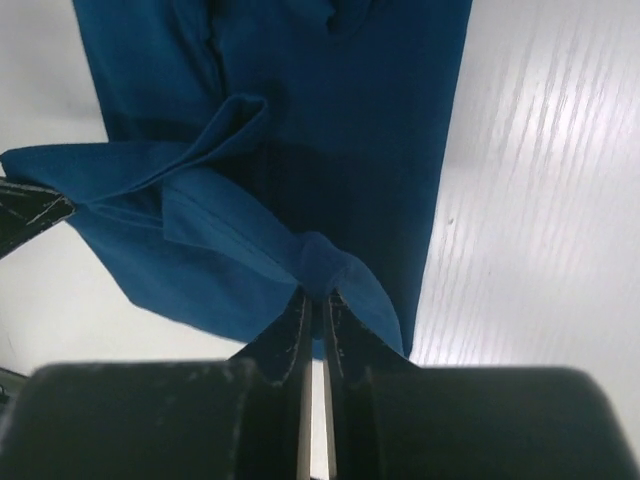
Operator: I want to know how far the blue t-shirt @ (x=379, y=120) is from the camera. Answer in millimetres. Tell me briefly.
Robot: The camera is 205 mm from the blue t-shirt @ (x=379, y=120).
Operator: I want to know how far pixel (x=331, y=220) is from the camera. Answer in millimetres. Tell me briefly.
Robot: The camera is 234 mm from pixel (x=331, y=220).
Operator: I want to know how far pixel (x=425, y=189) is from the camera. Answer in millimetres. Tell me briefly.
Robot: The camera is 215 mm from pixel (x=425, y=189).
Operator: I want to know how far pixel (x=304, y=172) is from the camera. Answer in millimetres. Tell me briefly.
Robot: The camera is 227 mm from pixel (x=304, y=172).
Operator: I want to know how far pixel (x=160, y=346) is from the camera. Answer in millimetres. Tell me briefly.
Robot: The camera is 332 mm from pixel (x=160, y=346).
